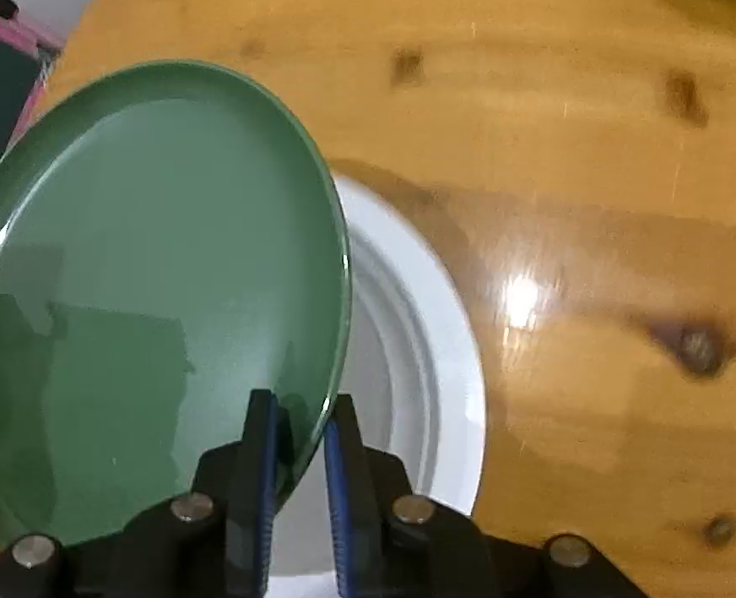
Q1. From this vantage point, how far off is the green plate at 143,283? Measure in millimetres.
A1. 153 millimetres

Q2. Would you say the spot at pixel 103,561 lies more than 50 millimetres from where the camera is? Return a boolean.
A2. True

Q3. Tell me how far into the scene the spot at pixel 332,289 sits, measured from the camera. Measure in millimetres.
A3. 124 millimetres

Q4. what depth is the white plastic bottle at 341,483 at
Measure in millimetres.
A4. I can't answer that: there isn't a white plastic bottle in the photo.

